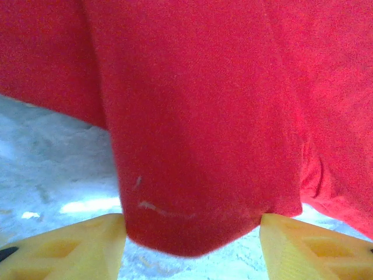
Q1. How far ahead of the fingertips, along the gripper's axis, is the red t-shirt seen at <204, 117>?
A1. 2.8 cm

